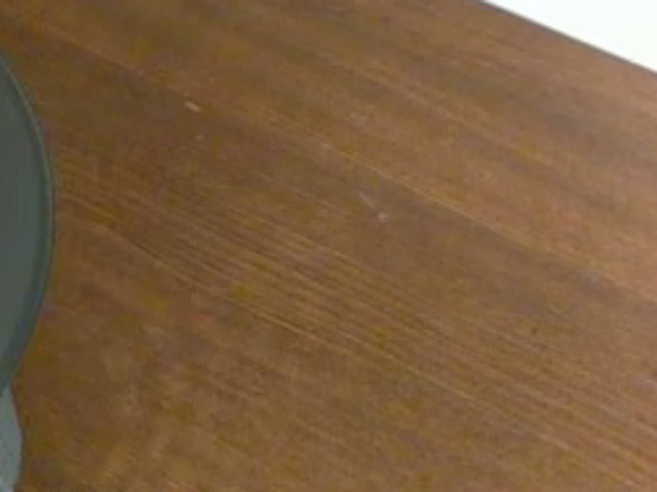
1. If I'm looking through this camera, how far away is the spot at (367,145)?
515 mm.
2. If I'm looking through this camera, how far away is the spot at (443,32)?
554 mm.
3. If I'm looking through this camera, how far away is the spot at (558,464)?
458 mm.
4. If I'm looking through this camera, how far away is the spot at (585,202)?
521 mm.
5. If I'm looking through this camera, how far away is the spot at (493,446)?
456 mm.
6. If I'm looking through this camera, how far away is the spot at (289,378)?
453 mm.
